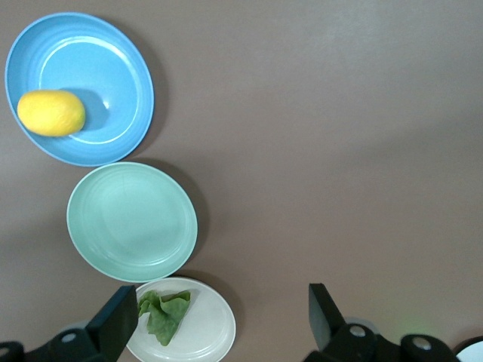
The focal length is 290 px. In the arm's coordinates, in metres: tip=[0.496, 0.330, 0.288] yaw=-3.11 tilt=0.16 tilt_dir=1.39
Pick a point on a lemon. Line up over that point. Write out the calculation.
Lemon: at (50, 112)
Spot straight below the gripper: (240, 170)
Gap right in the picture ≈ -0.245 m
Gap up in the picture ≈ 0.090 m
Picture right, in the arm's axes = (cos(yaw), sin(yaw)) = (cos(-3.11), sin(-3.11)) = (-1.000, -0.032)
Picture up, in the arm's axes = (-sin(yaw), cos(yaw)) = (0.032, -1.000)
Move = gap right · picture right + gap up · picture up = -0.245 · (-1.000, -0.032) + 0.090 · (0.032, -1.000) = (0.248, -0.082) m
Goal = tip + move = (0.496, 0.330) + (0.248, -0.082) = (0.744, 0.248) m
Length of the move = √(0.248² + (-0.082)²) = 0.261 m
Already lined up (within 0.02 m)? 0.261 ≥ 0.02, so no
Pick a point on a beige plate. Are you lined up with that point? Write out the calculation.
Beige plate: at (210, 326)
Spot straight below the gripper: (240, 170)
Gap right in the picture ≈ -0.057 m
Gap up in the picture ≈ -0.276 m
Picture right, in the arm's axes = (cos(yaw), sin(yaw)) = (cos(-3.11), sin(-3.11)) = (-1.000, -0.032)
Picture up, in the arm's axes = (-sin(yaw), cos(yaw)) = (0.032, -1.000)
Move = gap right · picture right + gap up · picture up = -0.057 · (-1.000, -0.032) + (-0.276) · (0.032, -1.000) = (0.048, 0.278) m
Goal = tip + move = (0.496, 0.330) + (0.048, 0.278) = (0.544, 0.608) m
Length of the move = √(0.048² + 0.278²) = 0.282 m
Lined up (within 0.02 m)? 0.282 ≥ 0.02, so no
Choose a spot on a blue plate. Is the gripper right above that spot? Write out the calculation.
Blue plate: at (109, 75)
Spot straight below the gripper: (240, 170)
Gap right in the picture ≈ -0.181 m
Gap up in the picture ≈ 0.138 m
Picture right, in the arm's axes = (cos(yaw), sin(yaw)) = (cos(-3.11), sin(-3.11)) = (-1.000, -0.032)
Picture up, in the arm's axes = (-sin(yaw), cos(yaw)) = (0.032, -1.000)
Move = gap right · picture right + gap up · picture up = -0.181 · (-1.000, -0.032) + 0.138 · (0.032, -1.000) = (0.185, -0.132) m
Goal = tip + move = (0.496, 0.330) + (0.185, -0.132) = (0.681, 0.198) m
Length of the move = √(0.185² + (-0.132)²) = 0.227 m
Lined up (within 0.02 m)? 0.227 ≥ 0.02, so no
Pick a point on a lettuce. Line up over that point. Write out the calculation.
Lettuce: at (164, 314)
Spot straight below the gripper: (240, 170)
Gap right in the picture ≈ -0.130 m
Gap up in the picture ≈ -0.239 m
Picture right, in the arm's axes = (cos(yaw), sin(yaw)) = (cos(-3.11), sin(-3.11)) = (-1.000, -0.032)
Picture up, in the arm's axes = (-sin(yaw), cos(yaw)) = (0.032, -1.000)
Move = gap right · picture right + gap up · picture up = -0.130 · (-1.000, -0.032) + (-0.239) · (0.032, -1.000) = (0.122, 0.243) m
Goal = tip + move = (0.496, 0.330) + (0.122, 0.243) = (0.618, 0.573) m
Length of the move = √(0.122² + 0.243²) = 0.272 m
Already lined up (within 0.02 m)? 0.272 ≥ 0.02, so no
